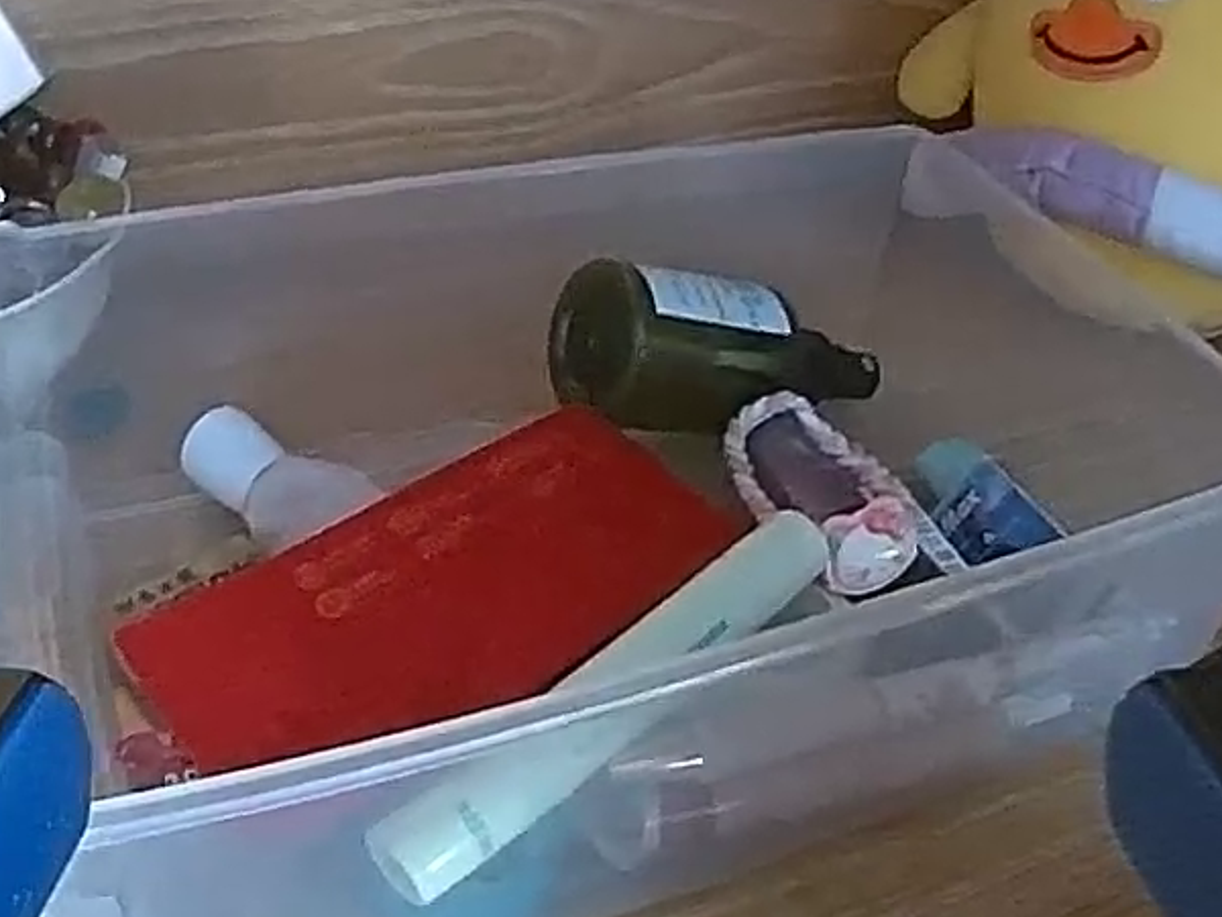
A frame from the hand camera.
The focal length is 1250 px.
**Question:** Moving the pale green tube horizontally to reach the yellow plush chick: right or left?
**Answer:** right

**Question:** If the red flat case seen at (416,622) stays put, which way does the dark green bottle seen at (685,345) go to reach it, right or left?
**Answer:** left

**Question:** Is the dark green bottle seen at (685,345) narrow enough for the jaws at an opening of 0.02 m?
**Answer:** no

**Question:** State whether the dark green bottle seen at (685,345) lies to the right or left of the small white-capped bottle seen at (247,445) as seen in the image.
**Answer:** right

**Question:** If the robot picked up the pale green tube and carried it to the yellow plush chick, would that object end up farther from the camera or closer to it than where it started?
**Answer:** farther

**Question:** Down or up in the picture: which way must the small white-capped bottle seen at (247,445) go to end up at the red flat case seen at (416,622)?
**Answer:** down

